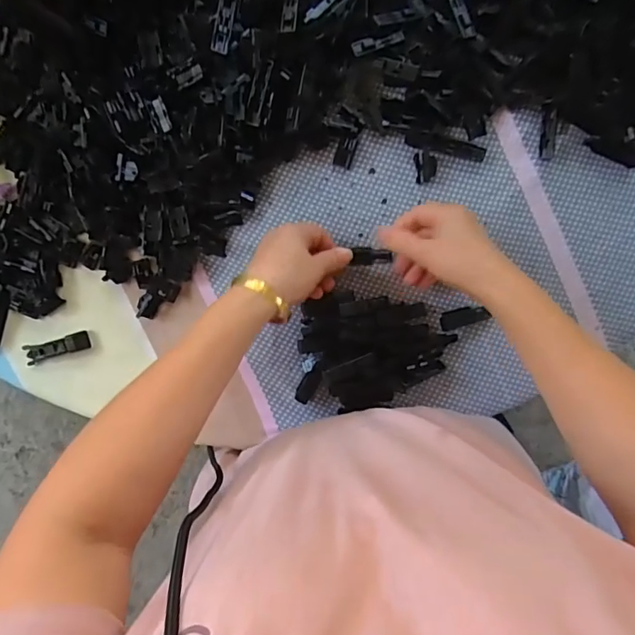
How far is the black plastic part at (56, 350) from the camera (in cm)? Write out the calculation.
Edges: (26, 356), (90, 340)
True span ≈ 6.5 cm
Apparent span = √((90 - 26)² + (356 - 340)²) = 66 px
Focal length ≈ 490 px
Depth = focal length · true span / apparent span = 490 · 6.5 / 66 = 48.3 cm
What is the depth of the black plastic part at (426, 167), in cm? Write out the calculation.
Edges: (425, 150), (425, 183)
True span ≈ 3.1 cm
Apparent span = 183 - 150 = 33 px
Depth = focal length · true span / apparent span = 490 · 3.1 / 33 = 46.0 cm
